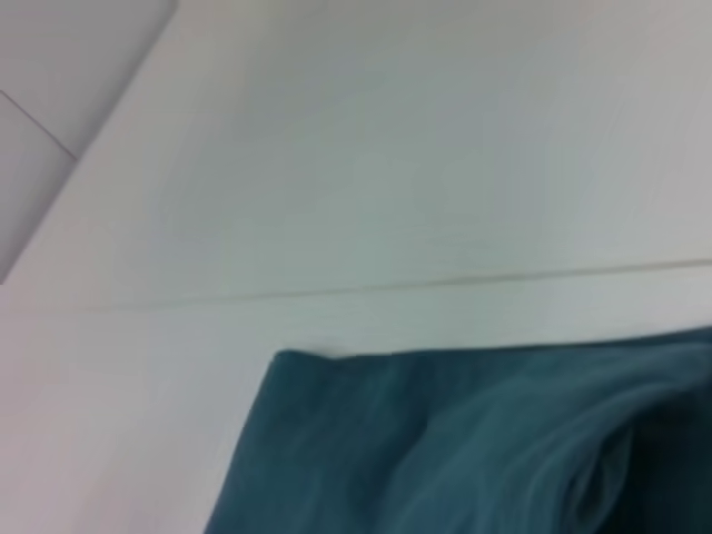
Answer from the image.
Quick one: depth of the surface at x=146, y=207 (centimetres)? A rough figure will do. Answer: approx. 66 centimetres
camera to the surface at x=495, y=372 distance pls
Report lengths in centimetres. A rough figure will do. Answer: approx. 34 centimetres
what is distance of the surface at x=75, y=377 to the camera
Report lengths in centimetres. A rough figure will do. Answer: approx. 55 centimetres
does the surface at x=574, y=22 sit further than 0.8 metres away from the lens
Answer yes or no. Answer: no
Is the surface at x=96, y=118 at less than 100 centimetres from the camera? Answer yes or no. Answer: yes
